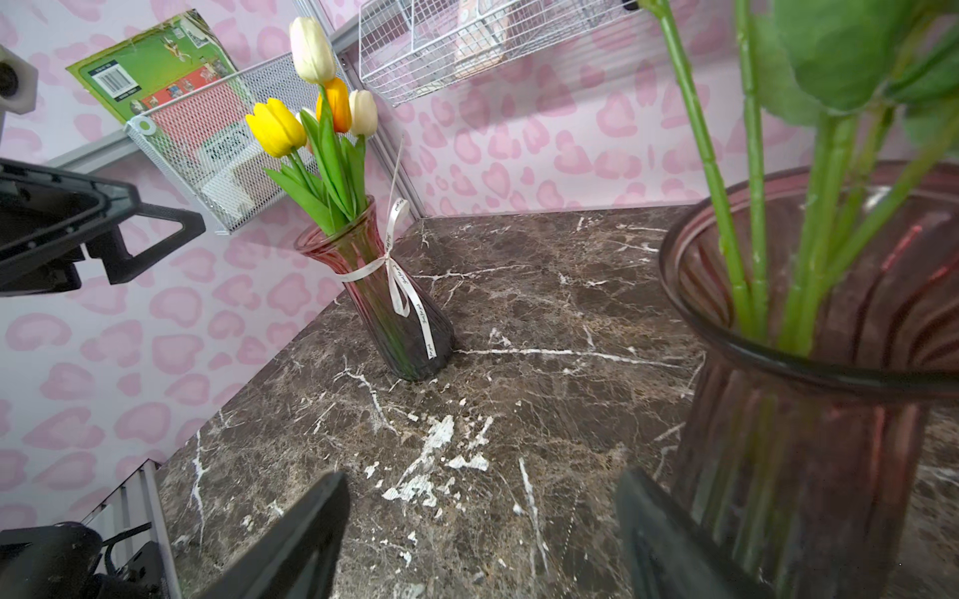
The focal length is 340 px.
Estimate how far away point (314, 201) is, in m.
0.345
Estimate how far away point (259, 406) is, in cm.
57.5
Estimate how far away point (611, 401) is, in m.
0.330
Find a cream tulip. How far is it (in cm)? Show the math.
Position in the image: (314, 61)
Opposite edges: (293, 57), (329, 43)
Size in pixels = √((329 − 293)² + (57 − 43)²) = 39 px
Real size ≈ 3.3 cm
Depth = focal length × real size ÷ size in pixels = 340 × 3.3 ÷ 39 = 28.8 cm
